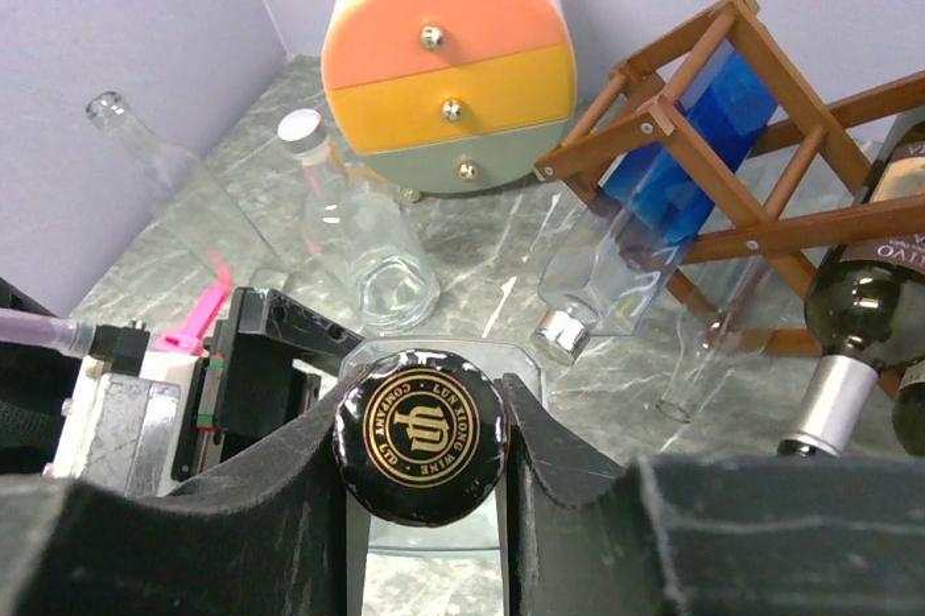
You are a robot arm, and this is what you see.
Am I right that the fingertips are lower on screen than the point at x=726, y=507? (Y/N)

N.

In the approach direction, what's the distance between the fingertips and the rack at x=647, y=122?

229 mm.

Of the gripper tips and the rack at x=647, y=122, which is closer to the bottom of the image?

The gripper tips.

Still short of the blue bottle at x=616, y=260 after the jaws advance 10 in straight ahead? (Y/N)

N.

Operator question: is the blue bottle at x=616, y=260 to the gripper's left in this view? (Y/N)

N.

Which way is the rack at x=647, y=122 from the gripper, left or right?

Right.

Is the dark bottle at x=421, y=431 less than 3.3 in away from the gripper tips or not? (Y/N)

Y.

